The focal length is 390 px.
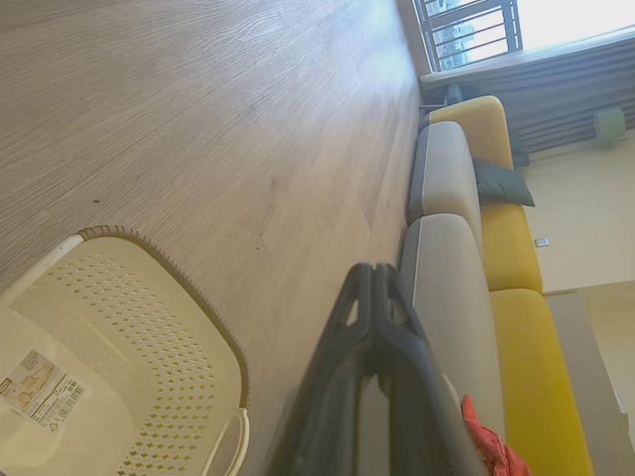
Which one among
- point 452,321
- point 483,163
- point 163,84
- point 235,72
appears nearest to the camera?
point 163,84

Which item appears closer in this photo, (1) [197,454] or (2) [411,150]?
(1) [197,454]

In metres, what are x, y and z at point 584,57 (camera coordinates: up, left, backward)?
(1.666, -2.428, -3.166)

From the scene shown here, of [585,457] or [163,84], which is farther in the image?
[585,457]

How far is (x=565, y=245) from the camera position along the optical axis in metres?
2.64

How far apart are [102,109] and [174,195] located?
16.5 centimetres

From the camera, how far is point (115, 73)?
655 millimetres

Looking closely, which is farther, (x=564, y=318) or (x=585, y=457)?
(x=564, y=318)

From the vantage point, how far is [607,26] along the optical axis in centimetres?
346.7

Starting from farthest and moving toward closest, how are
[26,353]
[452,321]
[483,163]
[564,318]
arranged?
[483,163], [564,318], [452,321], [26,353]

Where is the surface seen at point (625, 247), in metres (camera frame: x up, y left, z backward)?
(-0.072, -2.141, -2.413)

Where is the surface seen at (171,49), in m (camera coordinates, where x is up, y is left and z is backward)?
(0.354, 0.272, -0.769)

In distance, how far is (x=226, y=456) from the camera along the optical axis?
19.24 inches

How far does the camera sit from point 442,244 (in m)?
1.71

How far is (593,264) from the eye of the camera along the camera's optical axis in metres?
2.41

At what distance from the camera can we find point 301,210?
109.6cm

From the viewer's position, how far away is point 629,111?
3.29m

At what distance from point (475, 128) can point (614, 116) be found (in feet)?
4.74

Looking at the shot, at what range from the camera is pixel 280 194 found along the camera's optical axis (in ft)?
3.32

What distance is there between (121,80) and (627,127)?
4.40m

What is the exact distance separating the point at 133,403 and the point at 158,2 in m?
0.69

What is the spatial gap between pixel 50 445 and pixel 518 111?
4122mm

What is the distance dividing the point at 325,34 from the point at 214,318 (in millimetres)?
1378
